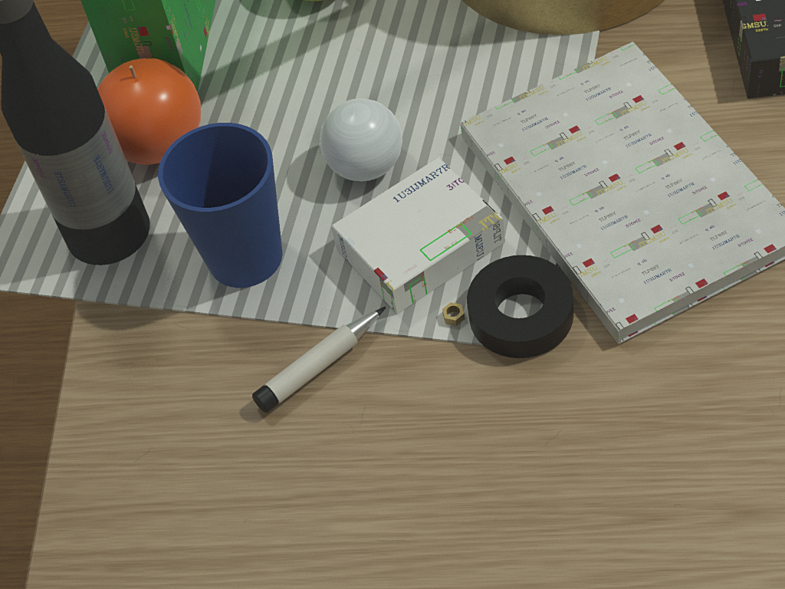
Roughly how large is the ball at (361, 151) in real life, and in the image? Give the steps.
Physical size: about 5.5 cm
Edges: (361, 98), (361, 180)
Size in the image = 180 - 98 = 82 px
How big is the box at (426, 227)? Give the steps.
Physical size: about 9.4 cm
Edges: (360, 272), (477, 194)
Size in the image = sqrt((477 - 360)^2 + (272 - 194)^2) = 141 px
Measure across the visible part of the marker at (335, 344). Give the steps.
Physical size: about 10.6 cm
Edges: (257, 405), (385, 307)
Size in the image = sqrt((385 - 257)^2 + (405 - 307)^2) = 161 px
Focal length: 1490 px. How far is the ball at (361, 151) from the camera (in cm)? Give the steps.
Distance = focal length * physical size / size in the image = 1490 * 5.5 / 82 = 99.9 cm
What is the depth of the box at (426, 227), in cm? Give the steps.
Distance = focal length * physical size / size in the image = 1490 * 9.4 / 141 = 99.3 cm
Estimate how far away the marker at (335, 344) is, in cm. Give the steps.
Distance = focal length * physical size / size in the image = 1490 * 10.6 / 161 = 98.1 cm
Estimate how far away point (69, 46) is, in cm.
234.1
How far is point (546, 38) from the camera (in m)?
1.103
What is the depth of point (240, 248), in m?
0.959
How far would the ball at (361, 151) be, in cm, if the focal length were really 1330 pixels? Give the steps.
Distance = focal length * physical size / size in the image = 1330 * 5.5 / 82 = 89.2 cm
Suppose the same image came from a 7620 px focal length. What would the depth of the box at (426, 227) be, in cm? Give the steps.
Distance = focal length * physical size / size in the image = 7620 * 9.4 / 141 = 508.0 cm
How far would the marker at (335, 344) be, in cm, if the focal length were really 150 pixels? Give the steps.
Distance = focal length * physical size / size in the image = 150 * 10.6 / 161 = 9.9 cm
